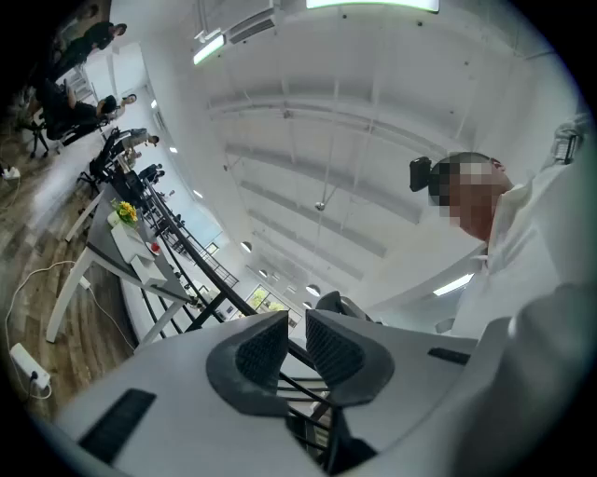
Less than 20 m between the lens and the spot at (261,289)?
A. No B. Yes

B.

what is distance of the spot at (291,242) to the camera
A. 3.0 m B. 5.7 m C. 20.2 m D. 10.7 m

B.

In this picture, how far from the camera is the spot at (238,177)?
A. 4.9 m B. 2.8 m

A.

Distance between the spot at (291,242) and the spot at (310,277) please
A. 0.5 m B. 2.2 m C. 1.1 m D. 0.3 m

B.

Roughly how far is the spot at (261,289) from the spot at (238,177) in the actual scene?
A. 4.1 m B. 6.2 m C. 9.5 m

B.

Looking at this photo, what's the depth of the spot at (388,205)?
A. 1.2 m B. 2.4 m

B.

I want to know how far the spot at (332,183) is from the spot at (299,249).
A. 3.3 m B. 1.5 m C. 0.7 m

A.

